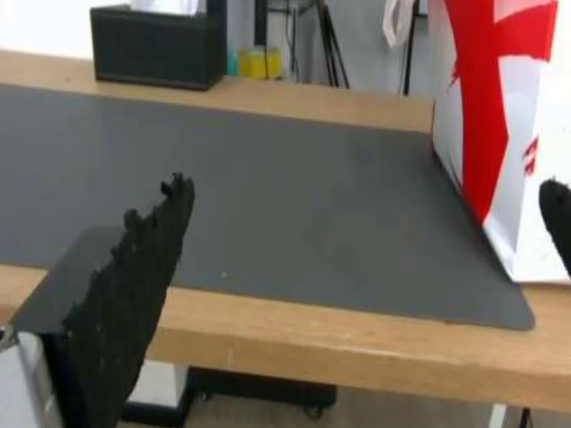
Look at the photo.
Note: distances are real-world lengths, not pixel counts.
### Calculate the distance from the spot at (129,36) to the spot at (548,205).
approx. 76.5 cm

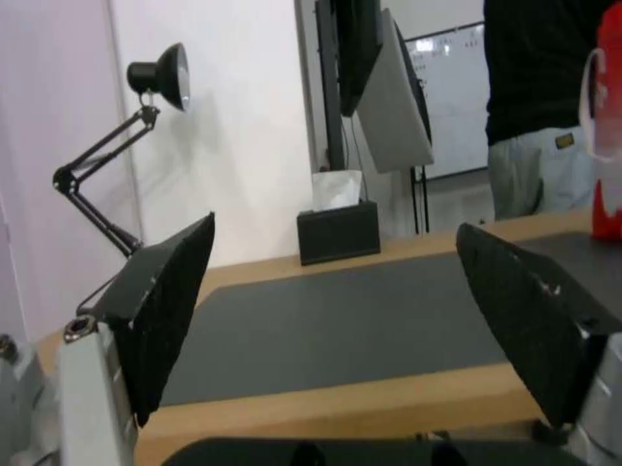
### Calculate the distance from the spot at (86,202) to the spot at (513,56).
approx. 144.0 cm

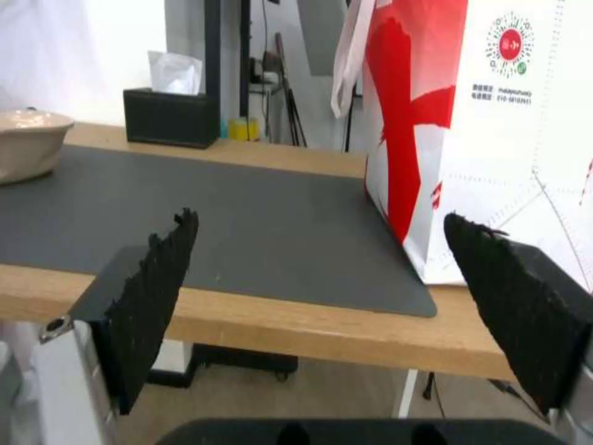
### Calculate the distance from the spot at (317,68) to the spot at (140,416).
approx. 180.1 cm

